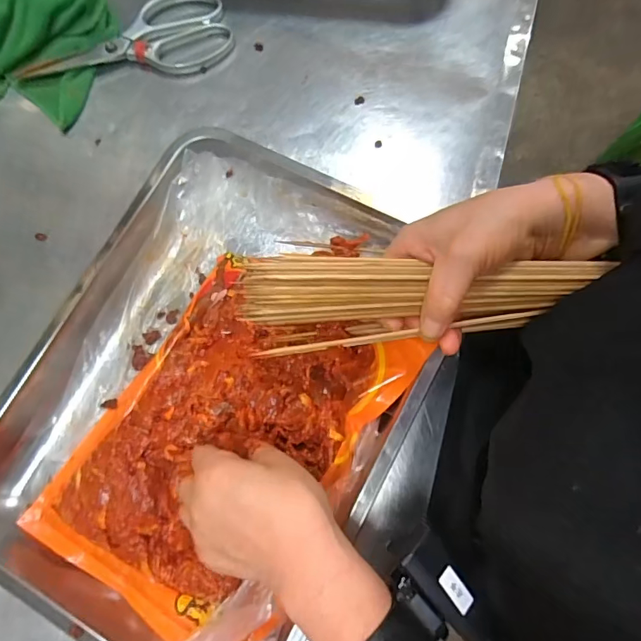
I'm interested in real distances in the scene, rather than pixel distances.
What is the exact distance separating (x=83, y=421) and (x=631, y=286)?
1.324ft

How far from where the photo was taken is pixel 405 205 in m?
0.446

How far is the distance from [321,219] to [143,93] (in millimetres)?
248

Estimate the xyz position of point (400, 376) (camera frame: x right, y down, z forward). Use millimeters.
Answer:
(62, 43, 362)

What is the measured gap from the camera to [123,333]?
408 mm

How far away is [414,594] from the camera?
0.903 feet

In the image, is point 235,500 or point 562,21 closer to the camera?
point 235,500

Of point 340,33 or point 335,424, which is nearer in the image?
point 335,424

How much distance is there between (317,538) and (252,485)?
4.9cm

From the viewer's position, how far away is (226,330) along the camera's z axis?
403mm

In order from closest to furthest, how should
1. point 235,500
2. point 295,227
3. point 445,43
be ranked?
1. point 235,500
2. point 295,227
3. point 445,43

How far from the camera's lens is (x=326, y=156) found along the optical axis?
46.1cm

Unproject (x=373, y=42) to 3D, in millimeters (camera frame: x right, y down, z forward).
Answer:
(54, -289, 486)

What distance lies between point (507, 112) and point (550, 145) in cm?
83.0

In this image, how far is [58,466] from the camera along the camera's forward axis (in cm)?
38.8

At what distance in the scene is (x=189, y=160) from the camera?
406 mm

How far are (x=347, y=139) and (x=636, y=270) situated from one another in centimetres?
29.2

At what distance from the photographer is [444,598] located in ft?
0.902

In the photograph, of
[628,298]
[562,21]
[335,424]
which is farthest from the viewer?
[562,21]

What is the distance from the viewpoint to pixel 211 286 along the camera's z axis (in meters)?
0.399

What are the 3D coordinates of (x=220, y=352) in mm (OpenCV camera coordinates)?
(-84, 27, 393)

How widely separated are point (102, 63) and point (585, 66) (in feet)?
3.790

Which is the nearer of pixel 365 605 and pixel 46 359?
pixel 365 605
